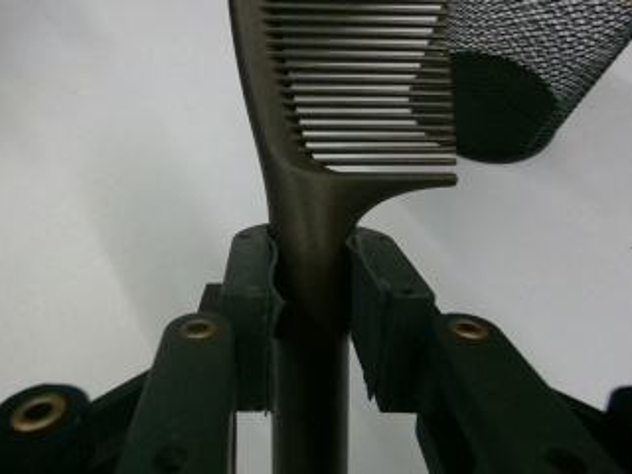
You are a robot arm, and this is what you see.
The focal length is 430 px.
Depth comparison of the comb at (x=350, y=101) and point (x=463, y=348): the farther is the comb at (x=350, y=101).
